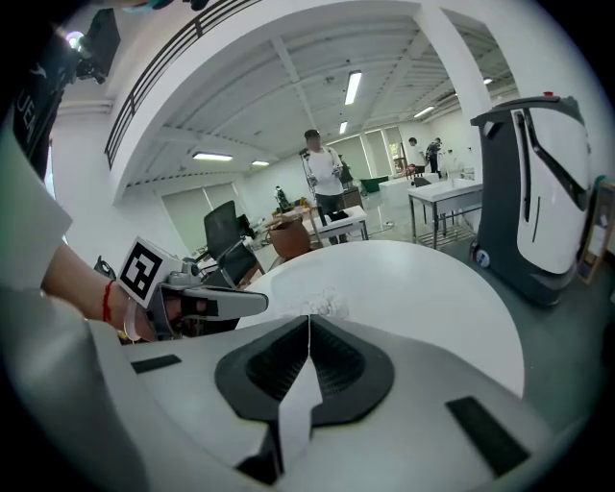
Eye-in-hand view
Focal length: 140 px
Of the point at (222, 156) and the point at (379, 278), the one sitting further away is the point at (222, 156).
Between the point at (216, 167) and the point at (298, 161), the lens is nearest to the point at (216, 167).
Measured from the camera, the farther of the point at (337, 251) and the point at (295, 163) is the point at (295, 163).
